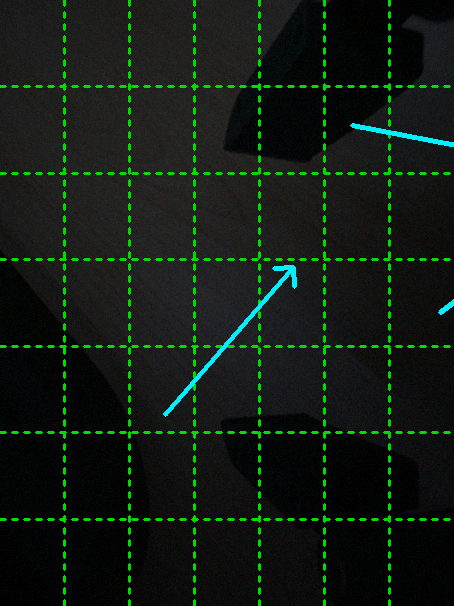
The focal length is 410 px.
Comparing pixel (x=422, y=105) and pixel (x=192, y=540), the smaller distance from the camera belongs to pixel (x=422, y=105).
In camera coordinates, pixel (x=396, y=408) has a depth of 5 in.
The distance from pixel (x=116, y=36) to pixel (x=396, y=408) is 7 in.
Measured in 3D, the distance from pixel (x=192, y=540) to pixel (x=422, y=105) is 7 in.
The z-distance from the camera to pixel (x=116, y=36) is 7 in.
